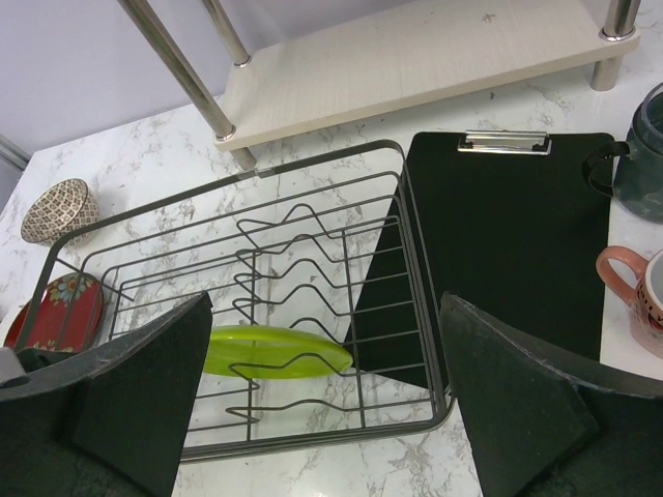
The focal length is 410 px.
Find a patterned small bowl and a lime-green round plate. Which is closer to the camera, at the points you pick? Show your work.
Patterned small bowl: pixel (67, 207), depth ≈ 61.5 cm
Lime-green round plate: pixel (265, 346), depth ≈ 31.0 cm
Depths: 31.0 < 61.5
Closer to the camera: lime-green round plate
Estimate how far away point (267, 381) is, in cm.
41.2
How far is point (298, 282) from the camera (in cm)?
46.2
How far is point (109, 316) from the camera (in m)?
0.529
